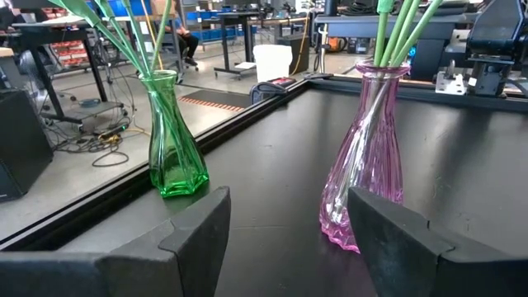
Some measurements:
Operator: Would it be incorrect to say the pink vase at (367, 167) sits farther from the lens than the green vase at (178, 169)?
1. no 2. yes
Robot: 2. yes
Operator: To drag the green vase at (178, 169) toward the middle of the image, which side of it do you hold, right or left?
1. right 2. left
Robot: 1. right
Operator: If someone denied that the pink vase at (367, 167) is nearer the camera than the green vase at (178, 169), would they be right or wrong?
1. wrong 2. right
Robot: 1. wrong
Operator: Which vertical rule-of-thirds line is the green vase at (178, 169) nearer to: right or left?
1. right 2. left
Robot: 2. left
Operator: Poking the pink vase at (367, 167) so it moves toward the image's vertical centre line: left or right side?
1. left 2. right
Robot: 2. right
Operator: After a horizontal flip of this photo, the pink vase at (367, 167) would be on which side of the gripper: left or right?
1. left 2. right
Robot: 1. left
